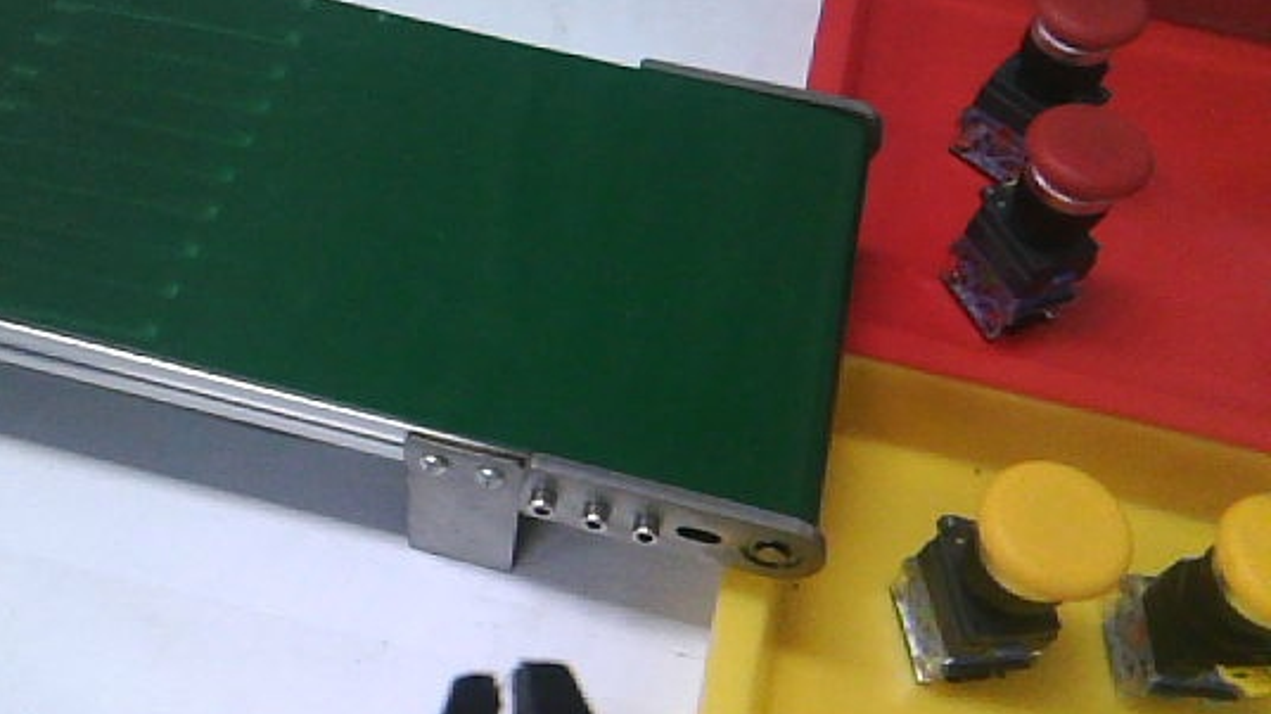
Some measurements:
1. Is a leftward sweep from the image centre the one that risks meeting the yellow button near x=1058, y=542?
no
2. From the camera's own point of view, is the red tray near x=1163, y=340 toward its left or right?
right
3. Cropping away the upper part of the picture bit by bit, which of the yellow button near x=1058, y=542 or the red button near x=1094, y=8 is the last to remain?
the yellow button
